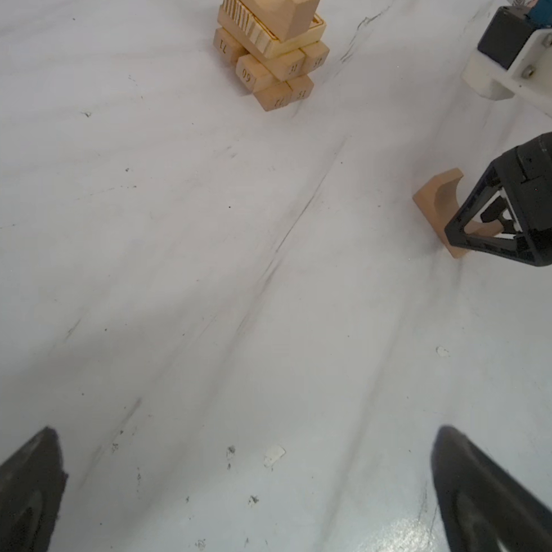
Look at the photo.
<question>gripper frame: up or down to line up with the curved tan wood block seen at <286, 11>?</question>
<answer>up</answer>
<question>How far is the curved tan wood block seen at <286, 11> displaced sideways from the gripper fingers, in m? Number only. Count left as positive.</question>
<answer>-0.029</answer>
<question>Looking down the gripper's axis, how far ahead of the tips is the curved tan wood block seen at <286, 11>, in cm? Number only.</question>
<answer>23.8</answer>
